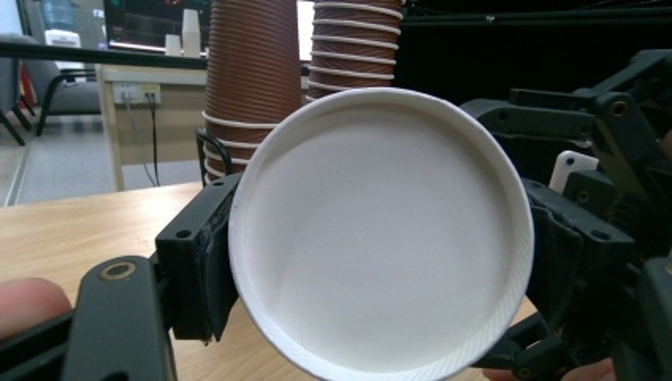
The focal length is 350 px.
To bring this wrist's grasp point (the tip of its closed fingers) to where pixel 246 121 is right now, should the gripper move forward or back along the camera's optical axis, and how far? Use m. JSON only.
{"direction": "forward", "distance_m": 0.158}

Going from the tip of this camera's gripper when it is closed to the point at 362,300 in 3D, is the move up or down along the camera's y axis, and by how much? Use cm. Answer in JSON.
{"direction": "down", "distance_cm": 2.5}

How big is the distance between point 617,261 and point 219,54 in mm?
271

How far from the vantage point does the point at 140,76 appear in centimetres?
140.2

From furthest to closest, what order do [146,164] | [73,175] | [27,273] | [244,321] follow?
[73,175], [146,164], [27,273], [244,321]

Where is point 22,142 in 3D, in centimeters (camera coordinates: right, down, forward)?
(-245.9, -38.2, 267.9)

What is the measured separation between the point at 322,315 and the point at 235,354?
0.19 metres

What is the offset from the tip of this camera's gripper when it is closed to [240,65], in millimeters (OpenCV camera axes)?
(-82, -96, 148)

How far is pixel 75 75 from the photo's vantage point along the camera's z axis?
3.06 metres

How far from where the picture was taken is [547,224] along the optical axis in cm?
8.3

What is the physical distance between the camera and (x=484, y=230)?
3.33 inches

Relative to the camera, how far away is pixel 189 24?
1.52 m

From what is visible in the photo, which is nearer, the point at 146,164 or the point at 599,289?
the point at 599,289

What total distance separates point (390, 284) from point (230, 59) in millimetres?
233

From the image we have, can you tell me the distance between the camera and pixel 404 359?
3.10 inches

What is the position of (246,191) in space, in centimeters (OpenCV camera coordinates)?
(-2.1, 0.0, 8.2)

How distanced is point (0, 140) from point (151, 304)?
373.3 cm

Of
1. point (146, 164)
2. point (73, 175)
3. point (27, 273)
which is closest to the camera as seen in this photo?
point (27, 273)

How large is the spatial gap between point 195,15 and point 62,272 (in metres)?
1.53

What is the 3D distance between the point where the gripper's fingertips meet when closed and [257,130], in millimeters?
183

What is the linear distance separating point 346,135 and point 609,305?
0.07 meters

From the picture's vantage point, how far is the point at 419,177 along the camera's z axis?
0.285 feet

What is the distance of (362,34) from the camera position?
0.31 metres

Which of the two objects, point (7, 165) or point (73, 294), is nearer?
point (73, 294)

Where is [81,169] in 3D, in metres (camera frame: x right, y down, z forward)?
(-1.741, -0.148, 2.333)

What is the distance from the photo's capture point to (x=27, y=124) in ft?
10.13

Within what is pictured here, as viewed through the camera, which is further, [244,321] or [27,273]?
[27,273]
